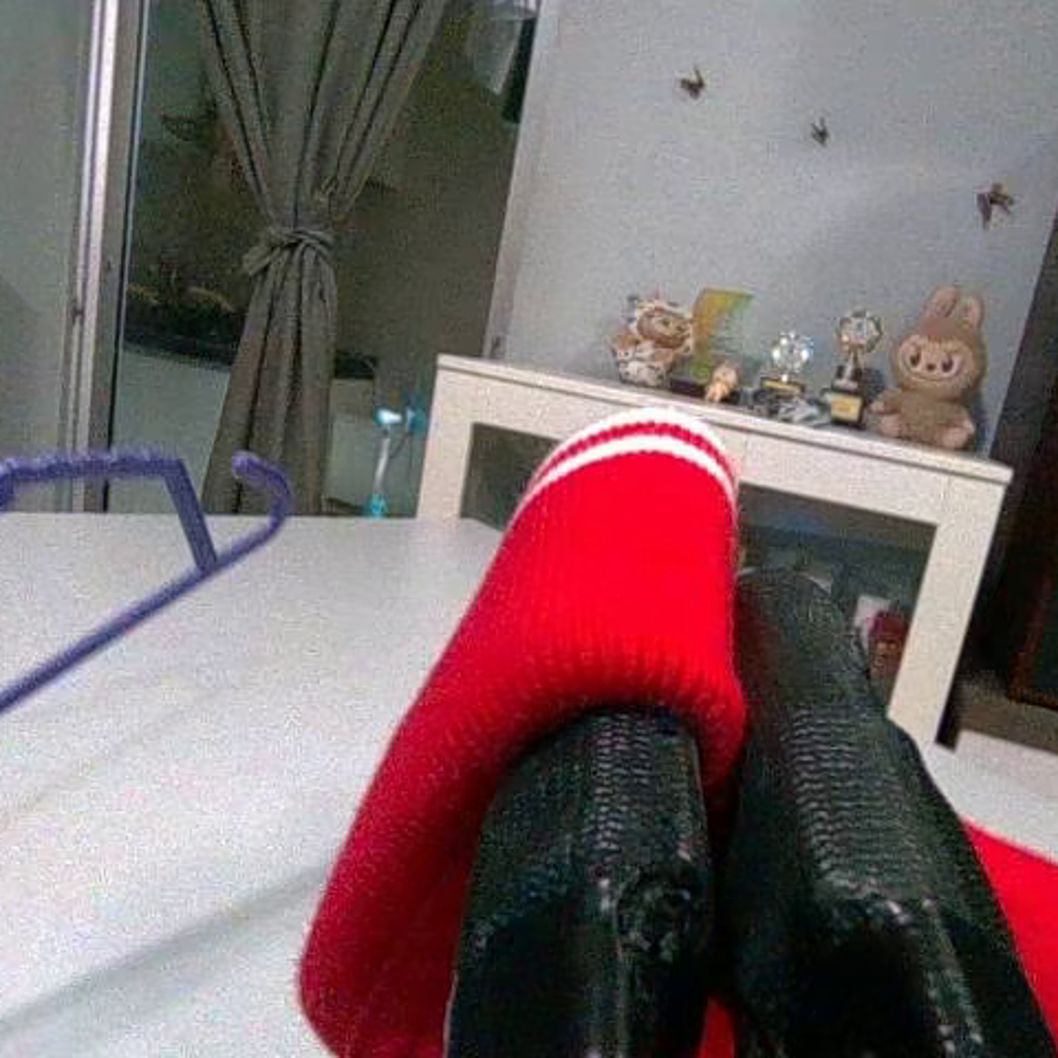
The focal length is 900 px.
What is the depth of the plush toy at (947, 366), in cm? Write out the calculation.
Physical size ≈ 12.6 cm
Edges: (891, 355), (982, 374)
Apparent size = sqrt((982 - 891)^2 + (374 - 355)^2) = 93 px
Depth = focal length * physical size / apparent size = 900 * 12.6 / 93 = 121.9 cm
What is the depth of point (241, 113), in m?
1.478
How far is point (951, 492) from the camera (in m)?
1.025
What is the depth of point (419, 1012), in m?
0.073
